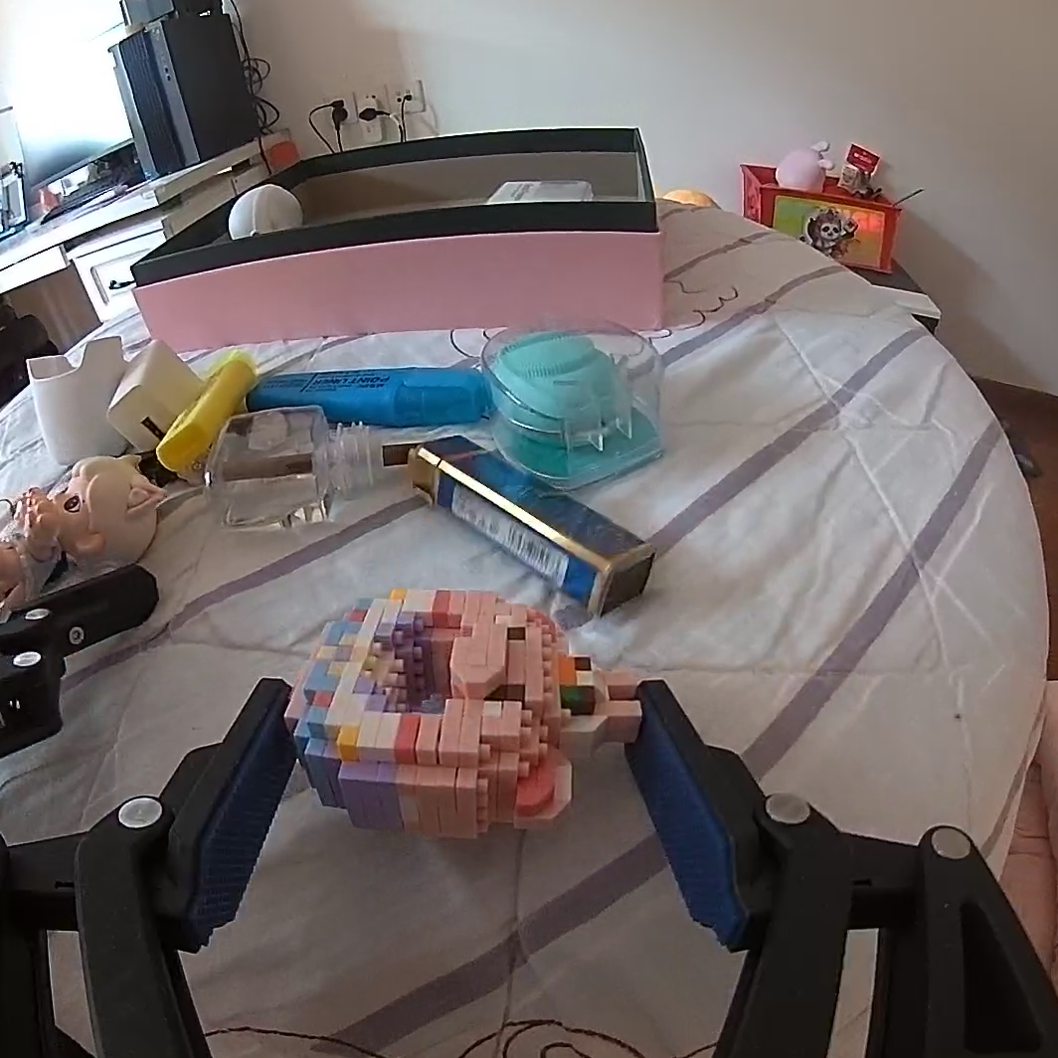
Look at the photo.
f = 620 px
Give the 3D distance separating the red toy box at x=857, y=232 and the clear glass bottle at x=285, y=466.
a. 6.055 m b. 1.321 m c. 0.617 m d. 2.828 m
b. 1.321 m
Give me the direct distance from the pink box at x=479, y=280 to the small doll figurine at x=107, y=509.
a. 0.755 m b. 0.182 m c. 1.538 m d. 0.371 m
b. 0.182 m
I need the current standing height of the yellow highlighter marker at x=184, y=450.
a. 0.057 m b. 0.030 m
b. 0.030 m
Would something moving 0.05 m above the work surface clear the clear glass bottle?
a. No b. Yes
b. Yes
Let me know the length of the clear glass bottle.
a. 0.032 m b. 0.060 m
b. 0.060 m
